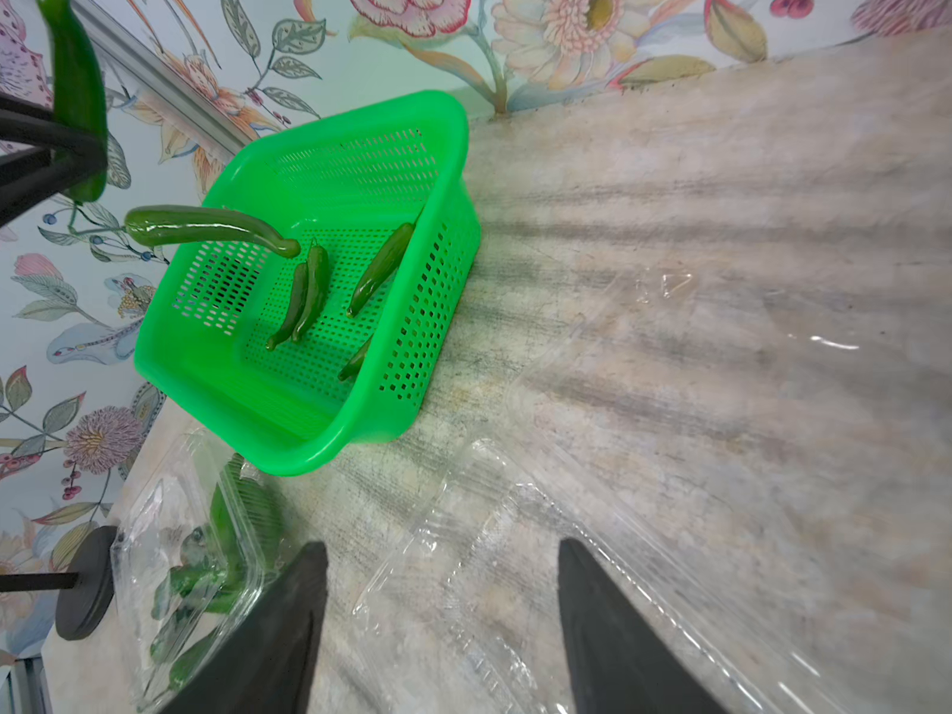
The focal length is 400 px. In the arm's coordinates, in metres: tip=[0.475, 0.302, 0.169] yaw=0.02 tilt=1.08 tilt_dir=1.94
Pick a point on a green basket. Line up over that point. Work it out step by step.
Green basket: at (344, 177)
Spot straight below the gripper: (600, 578)
Offset right in the image ≈ -0.174 m
Offset up in the image ≈ 0.331 m
Image right, in the arm's axes = (cos(yaw), sin(yaw)) = (cos(0.02), sin(0.02)) = (1.000, 0.020)
Image up, in the arm's axes = (-sin(yaw), cos(yaw)) = (-0.020, 1.000)
Move = offset right × image right + offset up × image up = -0.174 × (1.000, 0.020) + 0.331 × (-0.020, 1.000) = (-0.181, 0.328) m
Target = tip + move = (0.475, 0.302) + (-0.181, 0.328) = (0.294, 0.630) m
Length of the move = √((-0.181)² + 0.328²) = 0.375 m
Lined up to begin with (within 0.02 m)? 0.375 ≥ 0.02, so no
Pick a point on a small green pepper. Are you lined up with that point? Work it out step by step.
Small green pepper: at (384, 263)
Spot straight below the gripper: (600, 578)
Offset right in the image ≈ -0.137 m
Offset up in the image ≈ 0.231 m
Image right, in the arm's axes = (cos(yaw), sin(yaw)) = (cos(0.02), sin(0.02)) = (1.000, 0.020)
Image up, in the arm's axes = (-sin(yaw), cos(yaw)) = (-0.020, 1.000)
Move = offset right × image right + offset up × image up = -0.137 × (1.000, 0.020) + 0.231 × (-0.020, 1.000) = (-0.142, 0.228) m
Target = tip + move = (0.475, 0.302) + (-0.142, 0.228) = (0.333, 0.530) m
Length of the move = √((-0.142)² + 0.228²) = 0.269 m
Lined up (within 0.02 m)? 0.269 ≥ 0.02, so no
